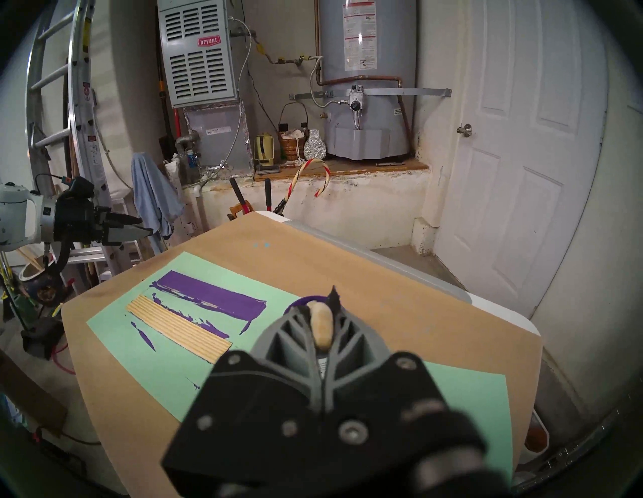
Can you tell me which is farther away, the spot at pixel (x=492, y=31) or the spot at pixel (x=399, y=79)?

The spot at pixel (x=399, y=79)

What is the distance between the camera and the spot at pixel (x=114, y=273), in m?

1.05 m

Report the depth value at the spot at pixel (x=409, y=41). [m]

1.30 m

what depth is the spot at pixel (x=177, y=97) at
[m]

1.14 m

Depth reading at the spot at pixel (x=298, y=10), in m?

1.49 m

